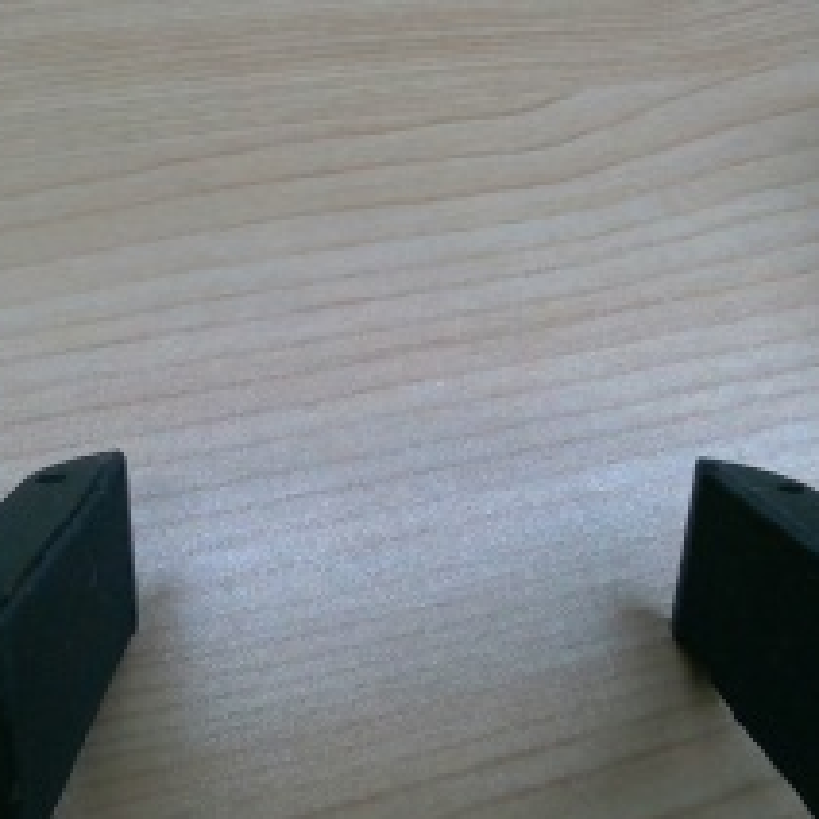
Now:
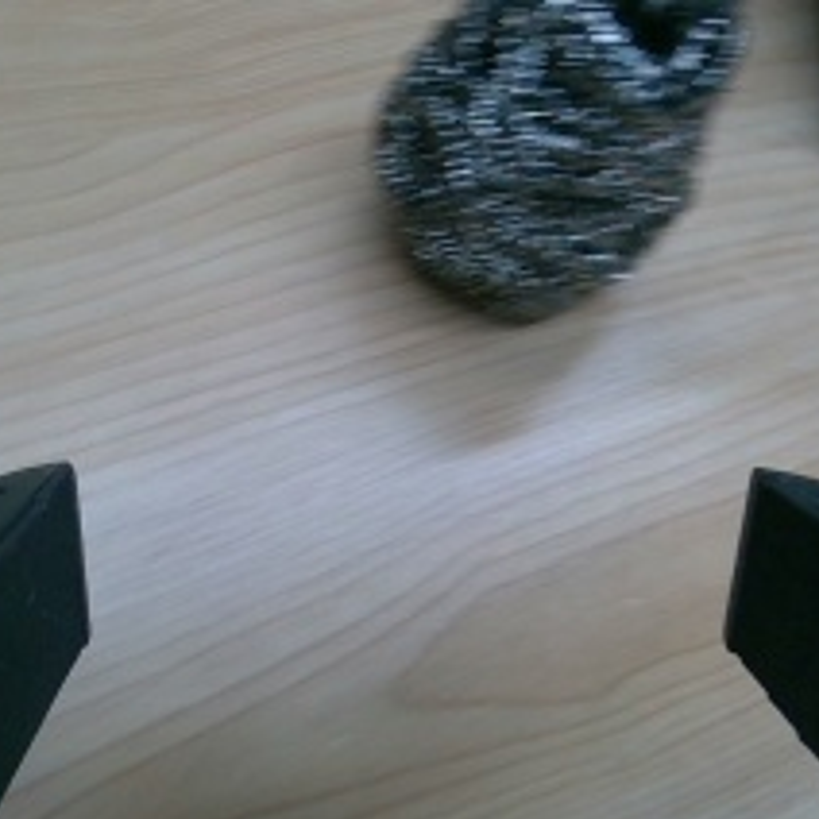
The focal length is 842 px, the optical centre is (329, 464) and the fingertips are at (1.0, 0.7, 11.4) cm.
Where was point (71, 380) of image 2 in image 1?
[565, 356]
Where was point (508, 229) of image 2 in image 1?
out of view
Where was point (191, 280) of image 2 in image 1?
[695, 251]
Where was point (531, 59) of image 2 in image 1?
out of view
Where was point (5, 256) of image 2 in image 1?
[476, 210]
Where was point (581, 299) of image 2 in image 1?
out of view
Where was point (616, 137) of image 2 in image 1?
out of view
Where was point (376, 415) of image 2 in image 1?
out of view
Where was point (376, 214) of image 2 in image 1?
out of view
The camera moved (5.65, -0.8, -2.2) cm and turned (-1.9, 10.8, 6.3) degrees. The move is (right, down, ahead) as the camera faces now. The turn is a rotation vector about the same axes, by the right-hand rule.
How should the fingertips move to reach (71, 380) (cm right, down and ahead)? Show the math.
In image 1: (565, 356)
Lens distortion: small
Without the rotation = (565, 356) rotated by (1.9, -10.8, -6.3) degrees = (387, 315)
Disparity in x = 387 - 71 = 316 px
Pixels from centre = 387 - 329 = 58 px
Depth = (focal length * move right - pixels from centre * move ahead) / disparity = (842 * 5.65 - 58 * (-2.2)) / 316 = (4757.3 - (-127.6)) / 316 = 4884.9 / 316 = 15.5 cm
Right of the camera = (x - centre x) * depth / focal length = (71 - 329) * 15.5 / 842 = -4.7 cm
Down from the camera = (y - centre y) * depth / focal length = (380 - 464) * 15.5 / 842 = -1.5 cm
Offset = (right, down, depth) - fingertips = (-4.7, -1.5, 15.5) - (1.0, 0.7, 11.4) = (-5.7, -2.2, 4.1) cm
If I closed now, would that point be between the fingertips? no
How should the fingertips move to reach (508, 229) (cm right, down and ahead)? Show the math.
In image 1: out of view, so can't triangulate
Estimated depth ≈ 14.5 cm
Right of the camera = (x - centre x) * depth / focal length = (508 - 329) * 14.5 / 842 = 3.1 cm
Down from the camera = (y - centre y) * depth / focal length = (229 - 464) * 14.5 / 842 = -4.0 cm
Offset = (right, down, depth) - fingertips = (3.1, -4.0, 14.5) - (1.0, 0.7, 11.4) = (2.1, -4.7, 3.1) cm
If I closed now, would that point be between the fingertips? no
